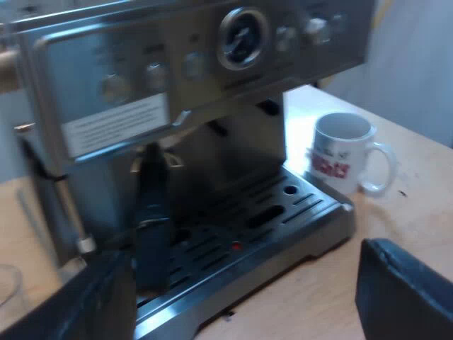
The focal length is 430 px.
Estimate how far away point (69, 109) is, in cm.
25.9
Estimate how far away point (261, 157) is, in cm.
55.6
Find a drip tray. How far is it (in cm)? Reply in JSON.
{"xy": [276, 221], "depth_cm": 48.5}
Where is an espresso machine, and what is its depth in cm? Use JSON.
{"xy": [150, 134], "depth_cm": 30.3}
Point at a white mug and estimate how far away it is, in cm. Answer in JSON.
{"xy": [343, 144], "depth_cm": 55.6}
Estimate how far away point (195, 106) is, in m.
0.316
